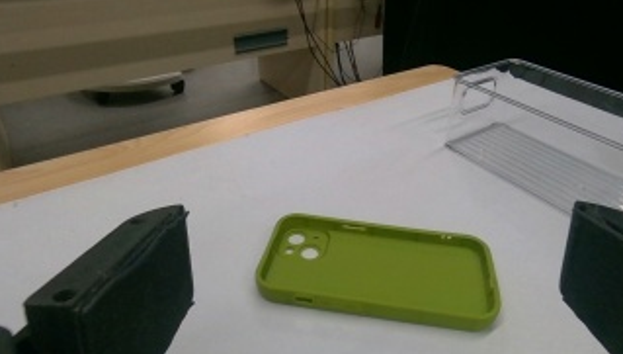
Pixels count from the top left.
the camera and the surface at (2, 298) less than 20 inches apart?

Yes

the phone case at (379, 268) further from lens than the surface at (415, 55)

No

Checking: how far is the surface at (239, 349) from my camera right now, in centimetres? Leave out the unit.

23.7

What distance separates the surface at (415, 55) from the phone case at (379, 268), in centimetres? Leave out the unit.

133.0

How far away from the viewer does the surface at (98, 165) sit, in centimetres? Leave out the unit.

43.9

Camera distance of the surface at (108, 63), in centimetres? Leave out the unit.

132.7

